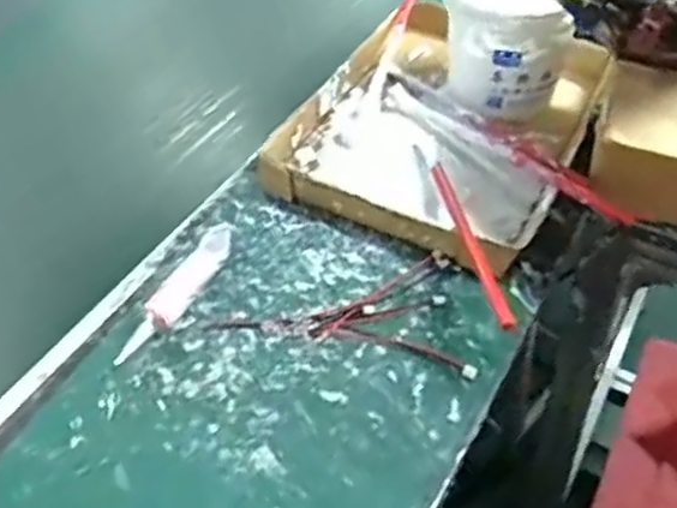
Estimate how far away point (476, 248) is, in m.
0.560
